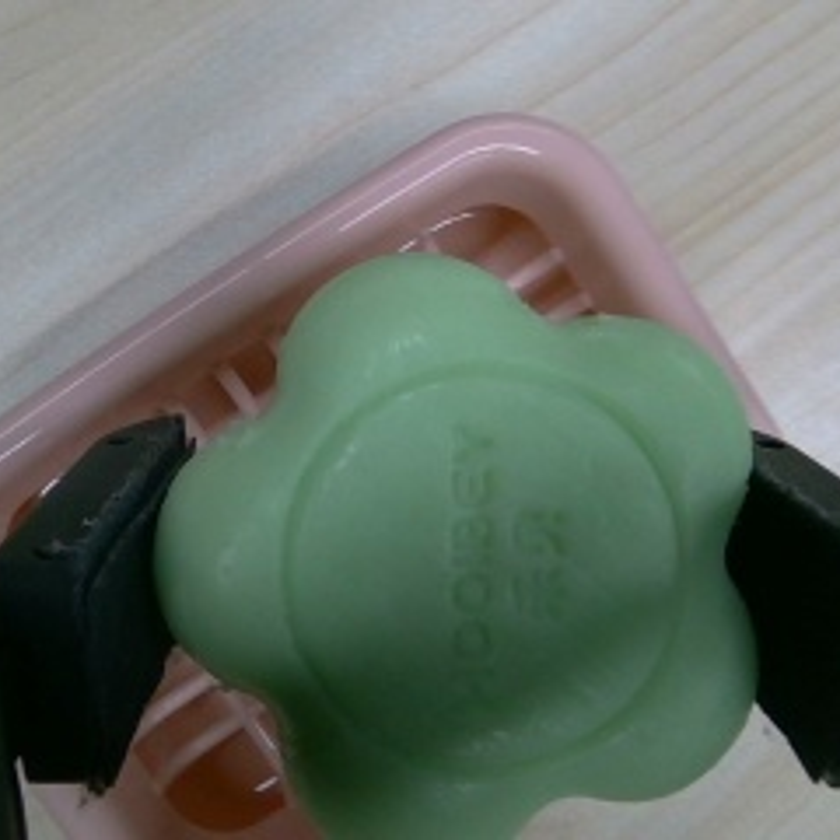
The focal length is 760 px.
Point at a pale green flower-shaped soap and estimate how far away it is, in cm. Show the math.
Location: (442, 579)
Edge pixels: (158, 555), (724, 538)
Size in the image = √((724 − 158)² + (555 − 538)²) = 566 px
Real size ≈ 5.7 cm
Depth = focal length × real size ÷ size in the image = 760 × 5.7 ÷ 566 = 7.7 cm
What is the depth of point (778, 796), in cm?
15.0
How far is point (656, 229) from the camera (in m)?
0.145
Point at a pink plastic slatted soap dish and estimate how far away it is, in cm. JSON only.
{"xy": [505, 197], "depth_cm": 11.8}
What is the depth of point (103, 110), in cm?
13.7
